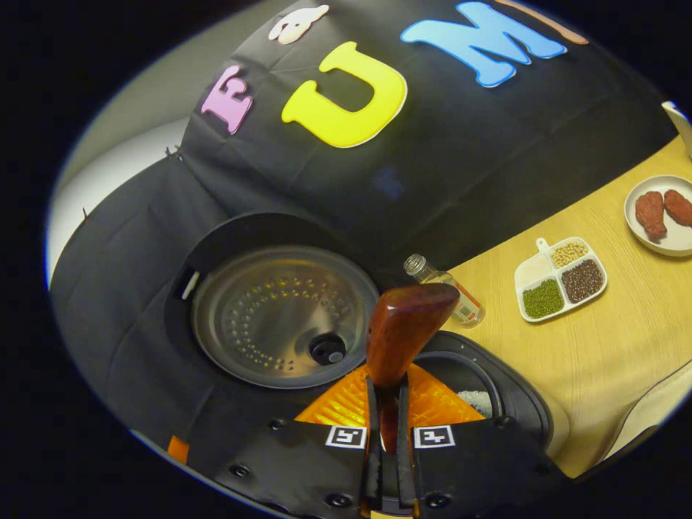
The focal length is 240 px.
how far away is the small bottle @ 468,308 from the camera in this shot
(in cm)
38.0
Which is the more faraway one, the point at 379,179 or the point at 334,290?
point at 379,179
Checking: how far is the point at 479,142 from my camera right now? (in cm)
38.7
What margin of depth does the point at 548,124 have over the point at 224,236? (in cm)
11.1
